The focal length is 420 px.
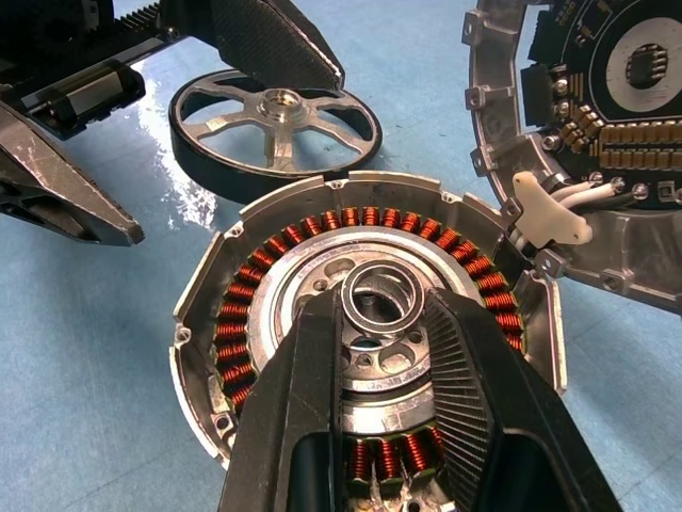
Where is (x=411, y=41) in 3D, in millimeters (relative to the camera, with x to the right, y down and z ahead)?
(47, -129, 255)

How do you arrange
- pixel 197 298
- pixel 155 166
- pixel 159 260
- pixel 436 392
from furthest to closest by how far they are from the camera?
pixel 155 166 > pixel 159 260 > pixel 197 298 > pixel 436 392

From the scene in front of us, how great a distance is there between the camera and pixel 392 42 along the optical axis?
25.6 centimetres

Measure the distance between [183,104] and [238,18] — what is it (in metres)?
0.049

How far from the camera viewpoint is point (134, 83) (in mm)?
155

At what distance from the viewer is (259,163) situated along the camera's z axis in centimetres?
19.8

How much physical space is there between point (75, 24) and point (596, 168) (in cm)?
15.5

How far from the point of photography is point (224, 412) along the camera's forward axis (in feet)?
0.327

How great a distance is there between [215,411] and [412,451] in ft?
0.153

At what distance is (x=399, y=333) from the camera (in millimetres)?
101

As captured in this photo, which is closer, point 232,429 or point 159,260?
point 232,429

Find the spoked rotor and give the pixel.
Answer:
(276, 112)

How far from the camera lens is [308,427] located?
5.9cm

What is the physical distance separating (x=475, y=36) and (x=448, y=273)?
6.3cm

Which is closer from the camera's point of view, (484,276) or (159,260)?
(484,276)

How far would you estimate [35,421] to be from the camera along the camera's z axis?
132 mm

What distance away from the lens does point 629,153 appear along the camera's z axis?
86mm

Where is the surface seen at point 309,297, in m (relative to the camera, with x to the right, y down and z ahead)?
(-0.007, 0.012, 0.116)
